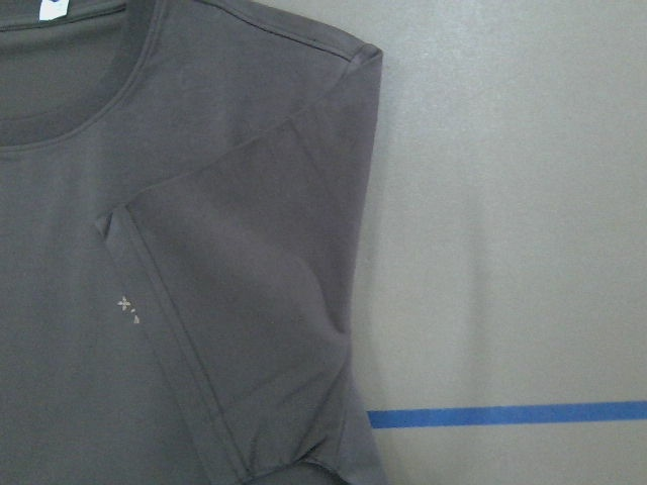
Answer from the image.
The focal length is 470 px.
From where the picture was taken, the spot at pixel x=324, y=172 is about 272 mm away.
Taking depth into account, the spot at pixel x=144, y=90 and the spot at pixel x=9, y=326 are 164 mm apart.
Going straight from the spot at pixel x=38, y=337 to the spot at pixel x=22, y=325 covers 13 mm.
The vector from the spot at pixel x=324, y=172 to the spot at pixel x=255, y=279 has a length of 73 mm.
